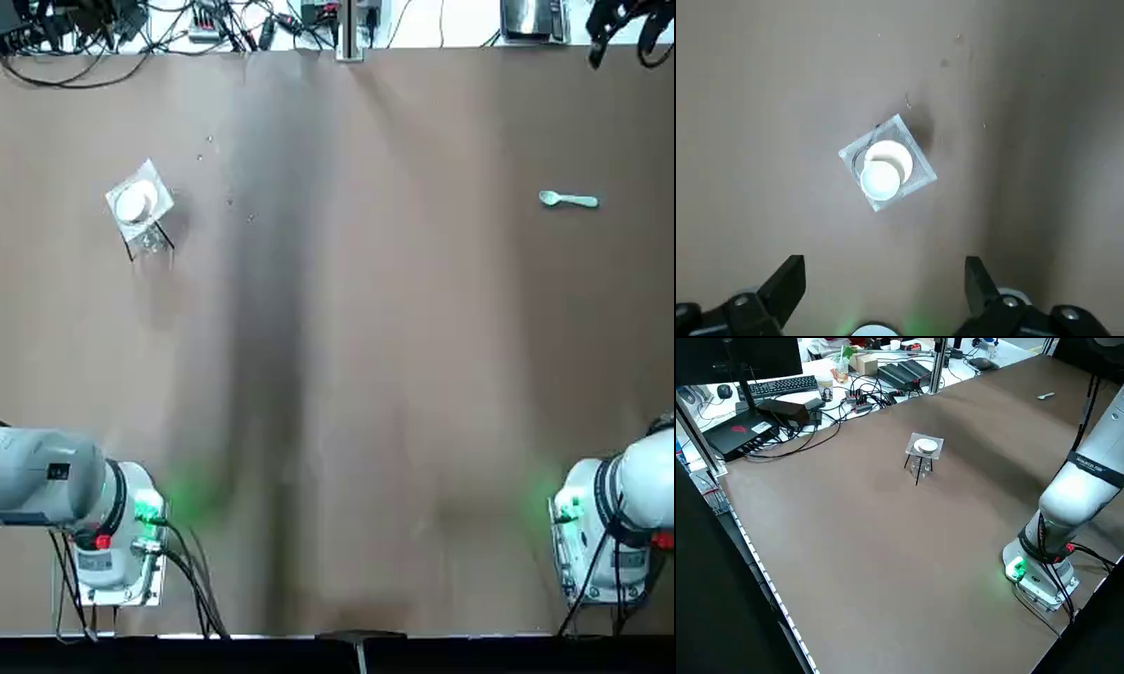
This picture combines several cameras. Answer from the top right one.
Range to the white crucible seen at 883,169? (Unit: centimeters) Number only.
44.0

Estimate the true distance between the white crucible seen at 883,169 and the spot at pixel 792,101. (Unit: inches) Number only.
11.6

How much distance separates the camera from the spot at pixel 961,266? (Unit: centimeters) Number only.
64.0

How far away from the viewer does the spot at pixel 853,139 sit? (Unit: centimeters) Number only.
59.4

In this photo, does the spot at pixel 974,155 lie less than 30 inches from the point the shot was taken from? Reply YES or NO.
YES.

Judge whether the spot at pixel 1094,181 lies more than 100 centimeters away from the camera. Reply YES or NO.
NO.

